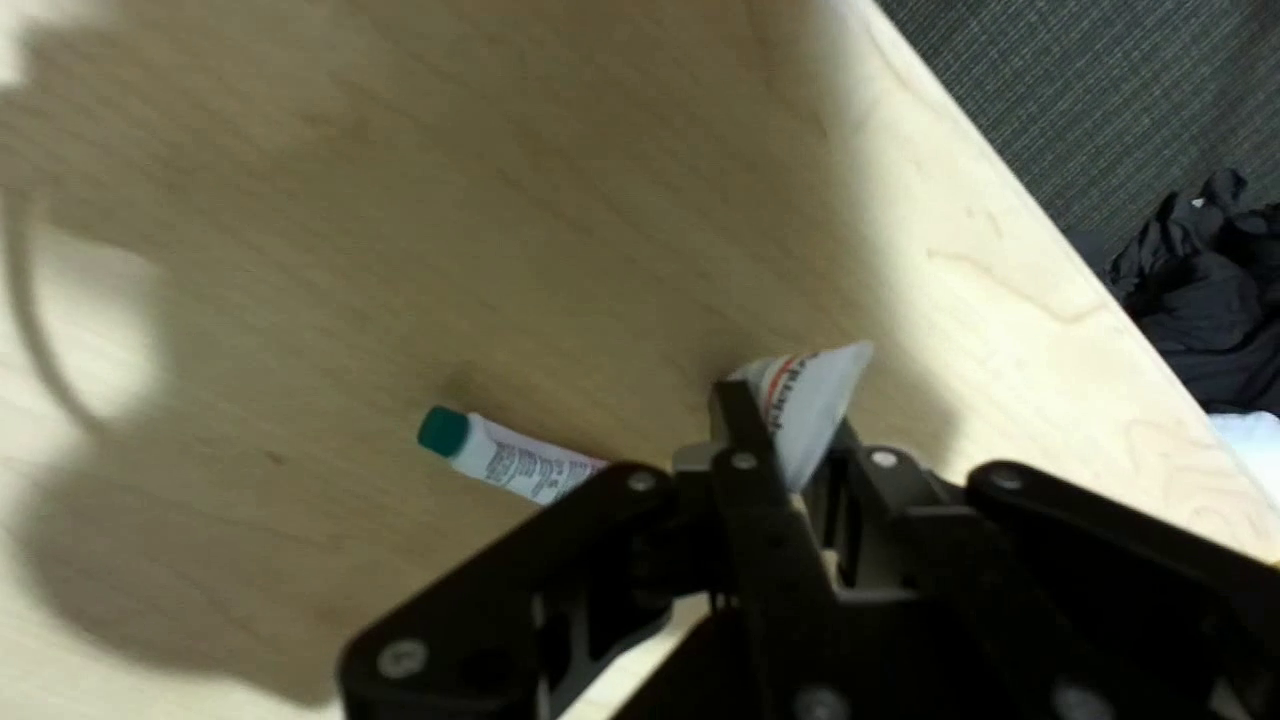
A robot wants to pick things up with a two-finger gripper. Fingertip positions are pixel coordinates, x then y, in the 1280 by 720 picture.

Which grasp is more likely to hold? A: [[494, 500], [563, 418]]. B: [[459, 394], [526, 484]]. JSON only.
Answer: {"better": "A", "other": "finger_hits_object"}

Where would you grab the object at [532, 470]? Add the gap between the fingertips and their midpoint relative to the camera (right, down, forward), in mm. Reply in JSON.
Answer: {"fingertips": [[457, 483], [532, 397]], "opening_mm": 35, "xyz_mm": [-41, 22, 202]}

